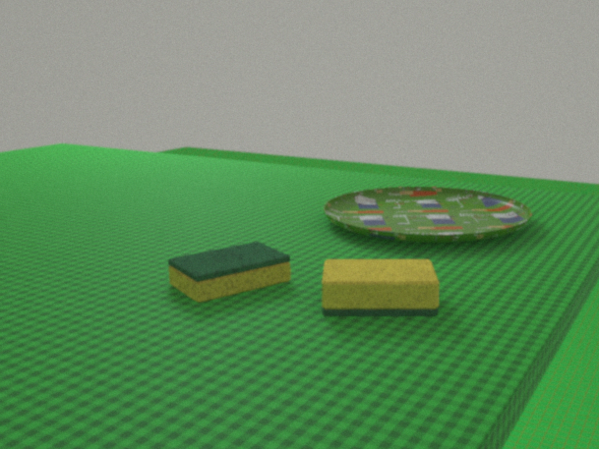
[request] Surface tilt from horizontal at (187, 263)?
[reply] 1°
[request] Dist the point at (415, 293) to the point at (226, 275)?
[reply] 17cm
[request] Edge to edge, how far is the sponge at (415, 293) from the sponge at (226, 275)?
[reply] 4cm
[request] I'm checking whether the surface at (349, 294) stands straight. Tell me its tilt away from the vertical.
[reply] 0°
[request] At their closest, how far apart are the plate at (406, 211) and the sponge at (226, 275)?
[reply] 13cm
